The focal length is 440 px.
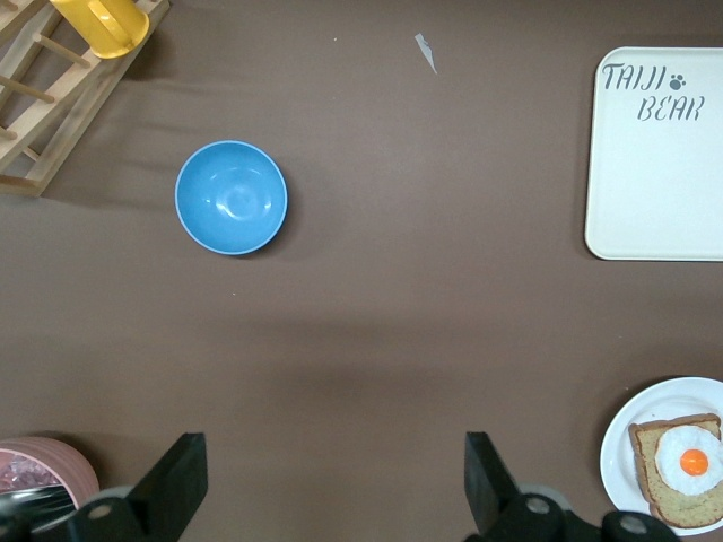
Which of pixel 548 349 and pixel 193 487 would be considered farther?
pixel 548 349

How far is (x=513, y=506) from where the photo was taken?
0.344 feet

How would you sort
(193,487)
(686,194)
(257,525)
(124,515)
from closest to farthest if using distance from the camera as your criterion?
(124,515)
(193,487)
(686,194)
(257,525)

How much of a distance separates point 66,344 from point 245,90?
0.420 metres

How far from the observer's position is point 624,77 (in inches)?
21.59

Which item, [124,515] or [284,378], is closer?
[124,515]

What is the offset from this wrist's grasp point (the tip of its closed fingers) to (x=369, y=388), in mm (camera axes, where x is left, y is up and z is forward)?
(-17, -92, 433)

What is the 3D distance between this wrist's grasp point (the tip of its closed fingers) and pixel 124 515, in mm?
78

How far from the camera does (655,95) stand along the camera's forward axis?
0.550 m

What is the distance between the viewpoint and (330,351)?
592 mm

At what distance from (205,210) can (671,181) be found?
0.600 metres

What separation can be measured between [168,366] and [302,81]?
1.371 ft

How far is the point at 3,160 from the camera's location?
0.481m

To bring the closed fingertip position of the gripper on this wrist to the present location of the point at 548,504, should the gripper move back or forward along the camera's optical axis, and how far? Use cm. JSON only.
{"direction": "back", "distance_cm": 6.2}

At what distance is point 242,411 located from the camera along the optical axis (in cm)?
60.2

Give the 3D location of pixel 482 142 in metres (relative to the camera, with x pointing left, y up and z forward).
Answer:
(-0.151, 0.171, 0.561)

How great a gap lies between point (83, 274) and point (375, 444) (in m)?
0.459

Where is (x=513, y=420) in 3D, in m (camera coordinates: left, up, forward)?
(-0.204, -0.200, 0.601)

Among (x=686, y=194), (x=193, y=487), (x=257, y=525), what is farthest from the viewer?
(x=257, y=525)

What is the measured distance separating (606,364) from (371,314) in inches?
12.91

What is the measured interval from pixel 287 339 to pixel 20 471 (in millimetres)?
393

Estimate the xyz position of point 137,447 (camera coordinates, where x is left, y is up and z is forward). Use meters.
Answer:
(0.320, -0.241, 0.609)

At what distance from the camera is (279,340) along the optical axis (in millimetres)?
591

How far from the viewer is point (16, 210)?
573mm

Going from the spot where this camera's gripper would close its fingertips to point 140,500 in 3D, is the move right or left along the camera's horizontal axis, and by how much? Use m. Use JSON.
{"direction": "left", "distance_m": 0.048}

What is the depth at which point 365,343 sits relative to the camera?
591 millimetres

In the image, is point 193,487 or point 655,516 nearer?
point 193,487
